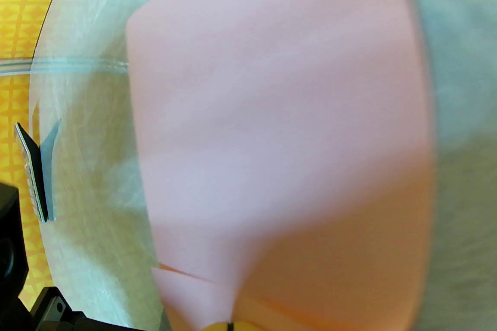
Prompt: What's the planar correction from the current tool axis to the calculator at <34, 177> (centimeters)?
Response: 31.6 to the left, 8.6 down

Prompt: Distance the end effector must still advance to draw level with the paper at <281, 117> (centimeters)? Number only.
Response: 1.1

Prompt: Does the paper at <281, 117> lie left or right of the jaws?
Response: right

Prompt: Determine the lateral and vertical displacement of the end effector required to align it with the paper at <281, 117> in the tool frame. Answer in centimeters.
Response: 1.1 to the right, 6.7 up

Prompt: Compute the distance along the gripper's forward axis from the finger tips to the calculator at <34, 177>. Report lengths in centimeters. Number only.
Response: 29.2

